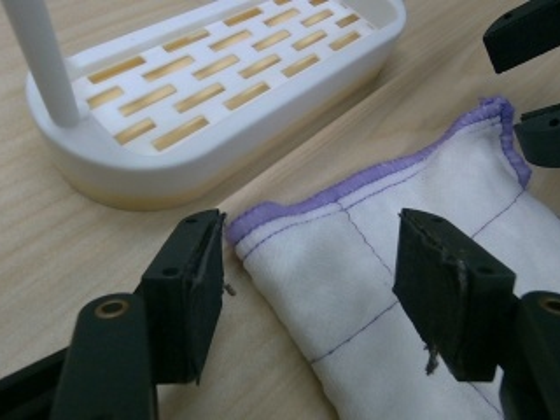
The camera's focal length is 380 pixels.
Checking the spot at pixel x=483, y=123 against the spot at pixel x=109, y=95, the farther from the camera turns out to be the spot at pixel x=483, y=123.
Checking the spot at pixel x=177, y=142 against the spot at pixel x=436, y=165, the farther from the camera turns out to be the spot at pixel x=436, y=165.
Checking the spot at pixel x=181, y=165 against the spot at pixel x=226, y=23, the farther from the camera turns out to be the spot at pixel x=226, y=23.
The spot at pixel x=11, y=214 has a depth from the camera of 4.6 in.
The Euclidean distance from the spot at pixel x=109, y=95 to the spot at pixel x=436, y=165 measures 4.9 in.
The Euclidean distance from the spot at pixel x=483, y=123 to the spot at pixel x=181, y=165 measures 4.8 in.
